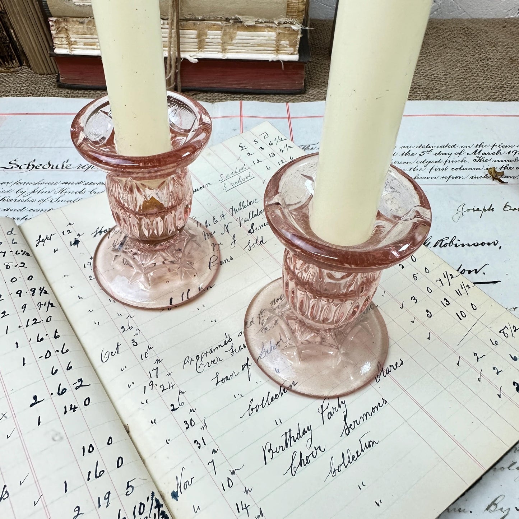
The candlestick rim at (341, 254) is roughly 5.4 centimeters across.
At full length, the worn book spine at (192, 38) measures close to 13.9 centimeters.
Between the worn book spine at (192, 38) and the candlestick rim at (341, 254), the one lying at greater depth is the worn book spine.
